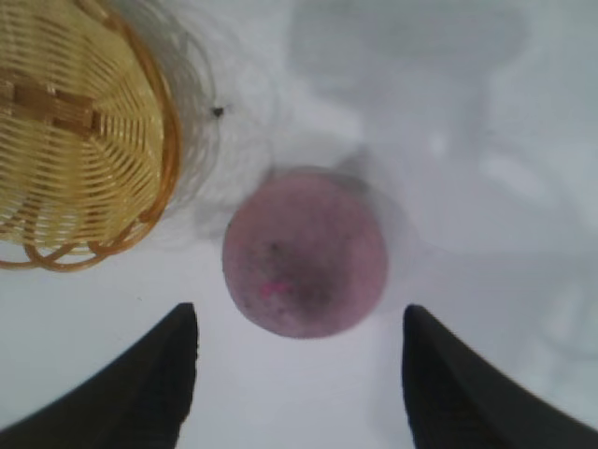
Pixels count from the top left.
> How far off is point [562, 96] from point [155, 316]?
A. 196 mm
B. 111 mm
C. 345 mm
A
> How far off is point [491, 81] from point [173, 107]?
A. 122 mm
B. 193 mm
A
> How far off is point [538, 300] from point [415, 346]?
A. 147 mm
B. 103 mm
B
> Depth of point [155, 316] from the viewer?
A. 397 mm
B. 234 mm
B
